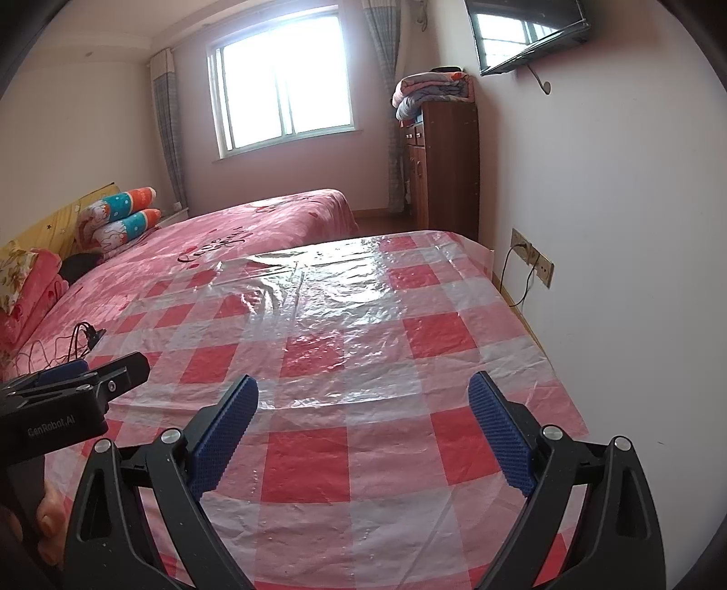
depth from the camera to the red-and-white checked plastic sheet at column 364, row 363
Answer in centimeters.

Roughly 22.6 centimeters.

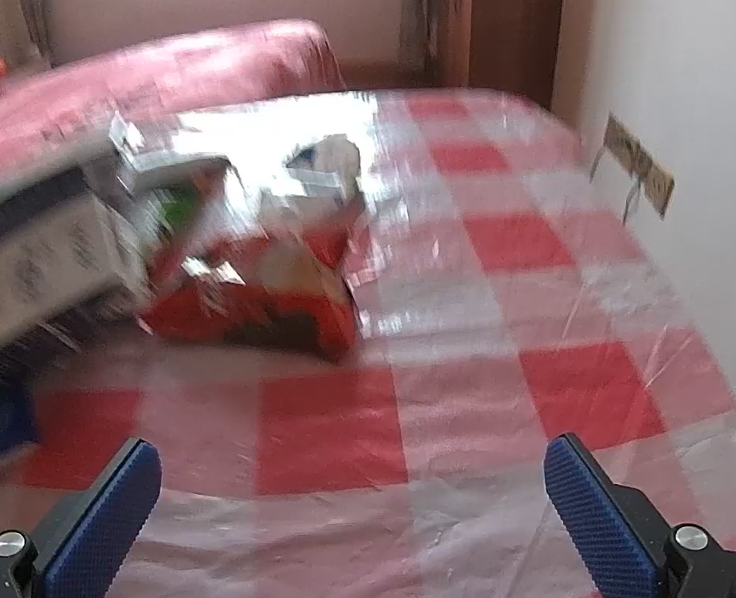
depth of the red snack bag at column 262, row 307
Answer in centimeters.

Roughly 20.3 centimeters.

